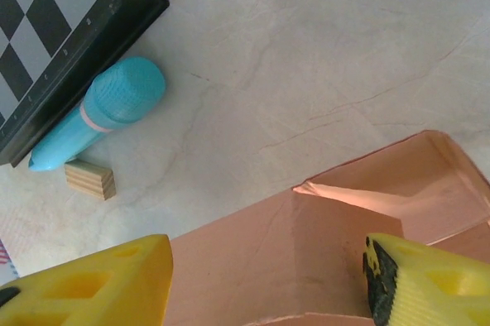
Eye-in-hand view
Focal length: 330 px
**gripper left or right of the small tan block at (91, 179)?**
Right.

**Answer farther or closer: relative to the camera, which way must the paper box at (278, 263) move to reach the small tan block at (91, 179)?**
Farther.

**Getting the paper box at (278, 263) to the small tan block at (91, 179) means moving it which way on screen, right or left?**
Left.

